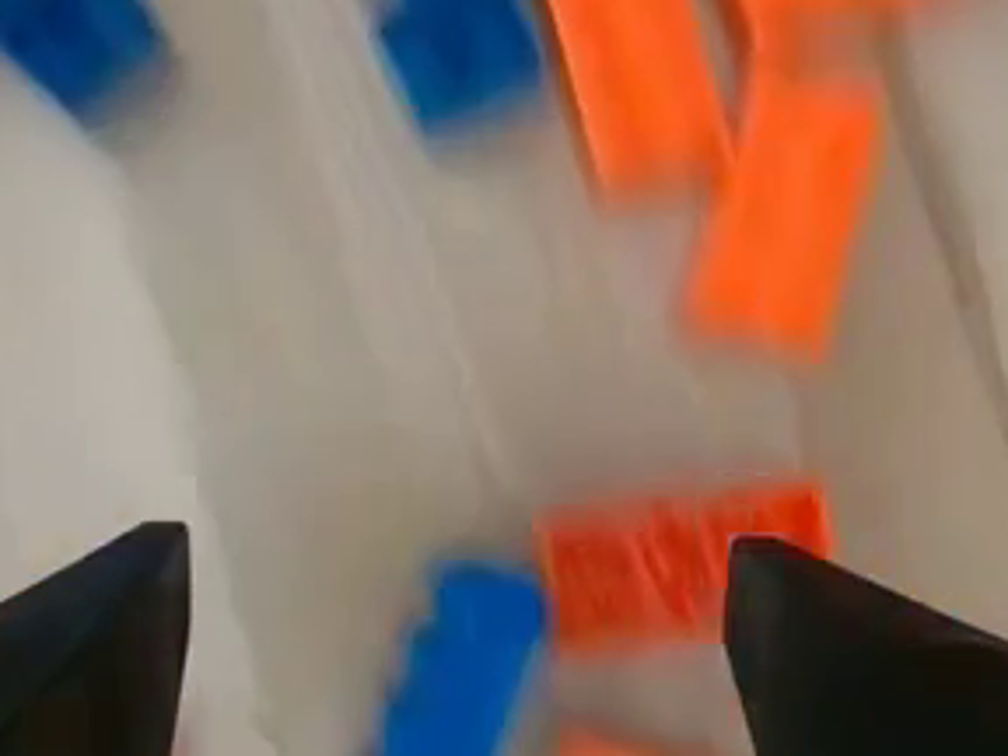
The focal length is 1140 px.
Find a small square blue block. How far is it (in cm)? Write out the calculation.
Location: (460, 47)
Endpoints: (398, 75), (527, 21)
Size in pixels = √((527 - 398)² + (75 - 21)²) = 140 px
Actual size ≈ 3.2 cm
Distance = focal length · actual size / size in pixels = 1140 · 3.2 / 140 = 26.1 cm
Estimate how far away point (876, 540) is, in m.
0.273
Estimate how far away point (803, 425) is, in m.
0.275
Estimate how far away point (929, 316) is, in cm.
27.7
